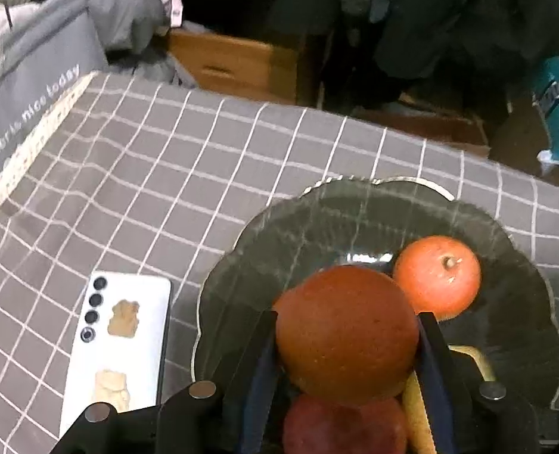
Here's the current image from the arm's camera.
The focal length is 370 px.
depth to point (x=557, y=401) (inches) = 7.3
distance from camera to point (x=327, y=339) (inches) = 3.5
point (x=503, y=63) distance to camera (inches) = 18.9
